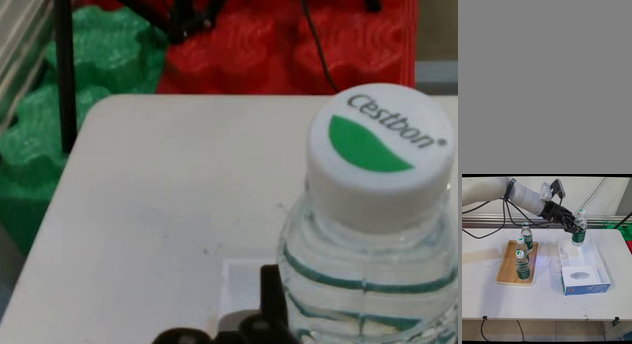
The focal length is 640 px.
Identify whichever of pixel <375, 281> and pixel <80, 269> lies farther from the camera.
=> pixel <80, 269>
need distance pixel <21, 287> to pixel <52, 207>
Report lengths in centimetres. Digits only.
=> 7.8
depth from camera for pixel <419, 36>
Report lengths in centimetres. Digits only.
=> 147.6
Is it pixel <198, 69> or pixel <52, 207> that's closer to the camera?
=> pixel <52, 207>
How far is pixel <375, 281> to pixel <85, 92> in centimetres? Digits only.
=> 61.9
